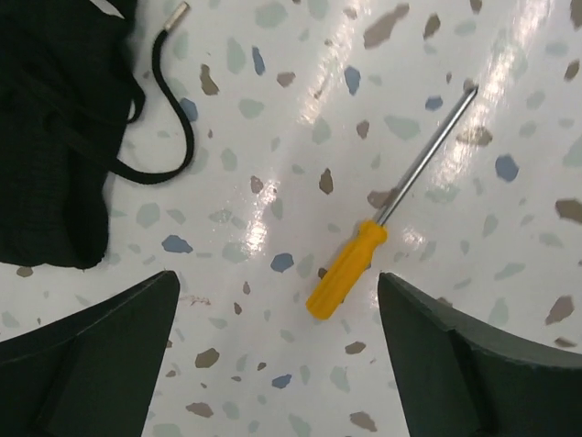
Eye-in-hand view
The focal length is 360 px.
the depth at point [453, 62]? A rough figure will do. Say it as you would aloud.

Two hundred one millimetres.

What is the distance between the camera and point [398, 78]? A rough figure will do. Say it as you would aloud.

Two hundred seven millimetres.

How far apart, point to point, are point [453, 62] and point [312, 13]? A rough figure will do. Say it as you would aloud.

Eighty-six millimetres.

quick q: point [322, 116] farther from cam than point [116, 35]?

Yep.

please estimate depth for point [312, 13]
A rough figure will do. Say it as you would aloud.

Two hundred eight millimetres.

